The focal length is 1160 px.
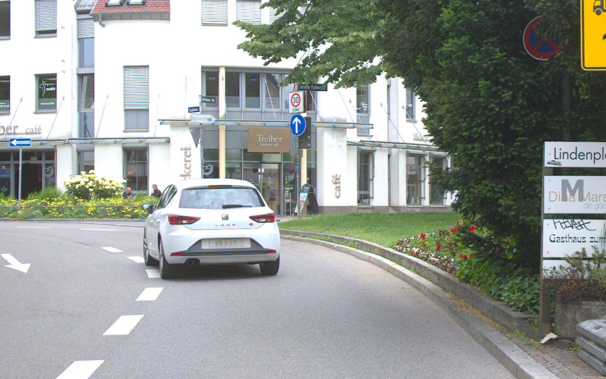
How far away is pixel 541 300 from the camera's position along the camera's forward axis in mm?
10054

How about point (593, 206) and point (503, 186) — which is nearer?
point (593, 206)

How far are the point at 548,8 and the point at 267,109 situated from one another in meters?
40.6

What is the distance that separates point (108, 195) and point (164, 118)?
7939 millimetres

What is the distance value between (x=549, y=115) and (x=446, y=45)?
139 cm

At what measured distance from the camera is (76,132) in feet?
161

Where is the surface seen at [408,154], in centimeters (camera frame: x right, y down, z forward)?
(491, -162, 5420)

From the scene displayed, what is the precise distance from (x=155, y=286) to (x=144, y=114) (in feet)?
109

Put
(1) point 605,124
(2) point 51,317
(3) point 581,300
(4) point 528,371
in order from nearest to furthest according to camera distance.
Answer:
(4) point 528,371
(3) point 581,300
(1) point 605,124
(2) point 51,317

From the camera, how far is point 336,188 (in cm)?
4985

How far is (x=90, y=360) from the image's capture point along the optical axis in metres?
9.66

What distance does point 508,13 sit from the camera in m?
10.1

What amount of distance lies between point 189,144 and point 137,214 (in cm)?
965

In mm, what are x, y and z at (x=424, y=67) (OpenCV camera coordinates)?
(1284, -1273, 12206)

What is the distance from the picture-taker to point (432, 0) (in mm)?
10774

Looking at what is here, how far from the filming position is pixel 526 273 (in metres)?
11.6

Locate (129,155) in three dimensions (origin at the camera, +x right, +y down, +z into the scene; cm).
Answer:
(-726, -143, 4849)

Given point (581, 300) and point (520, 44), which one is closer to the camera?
point (581, 300)

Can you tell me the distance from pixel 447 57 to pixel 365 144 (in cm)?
4039

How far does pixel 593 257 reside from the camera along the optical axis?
9174 mm

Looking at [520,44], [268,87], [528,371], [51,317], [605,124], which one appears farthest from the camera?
[268,87]

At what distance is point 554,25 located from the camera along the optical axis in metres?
10.5

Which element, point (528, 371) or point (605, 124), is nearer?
point (528, 371)
